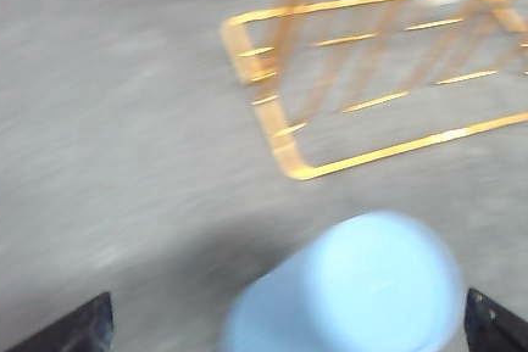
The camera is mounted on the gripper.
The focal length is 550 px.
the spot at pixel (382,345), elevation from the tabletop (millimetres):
111
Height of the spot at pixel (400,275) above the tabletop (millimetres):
112
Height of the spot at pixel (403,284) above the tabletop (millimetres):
112
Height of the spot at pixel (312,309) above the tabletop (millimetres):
106
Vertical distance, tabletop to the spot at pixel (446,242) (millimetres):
0
